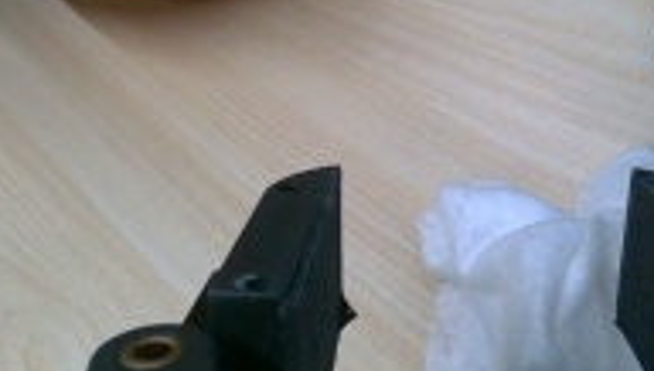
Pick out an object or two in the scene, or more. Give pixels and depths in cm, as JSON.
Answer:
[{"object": "wipe", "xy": [509, 342], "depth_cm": 13.4}]

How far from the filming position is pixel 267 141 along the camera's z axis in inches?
8.29

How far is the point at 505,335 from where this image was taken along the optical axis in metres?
0.14

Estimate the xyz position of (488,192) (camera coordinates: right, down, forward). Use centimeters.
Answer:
(3.3, 0.1, 14.6)

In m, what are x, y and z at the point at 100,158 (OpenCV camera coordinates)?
(-0.067, -0.008, 0.232)

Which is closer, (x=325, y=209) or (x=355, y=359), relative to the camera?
(x=325, y=209)

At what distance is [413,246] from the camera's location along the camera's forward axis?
0.17 metres

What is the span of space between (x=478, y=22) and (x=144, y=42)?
0.12 meters

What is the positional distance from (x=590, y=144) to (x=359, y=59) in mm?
75

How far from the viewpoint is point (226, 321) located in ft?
0.24

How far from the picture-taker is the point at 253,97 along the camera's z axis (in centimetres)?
22.3

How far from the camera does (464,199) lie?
146mm

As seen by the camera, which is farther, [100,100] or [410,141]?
[100,100]

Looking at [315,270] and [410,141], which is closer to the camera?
[315,270]

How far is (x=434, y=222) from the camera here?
0.17 meters

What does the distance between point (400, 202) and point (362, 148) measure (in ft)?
0.07

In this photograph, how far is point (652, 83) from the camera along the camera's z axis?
173 mm
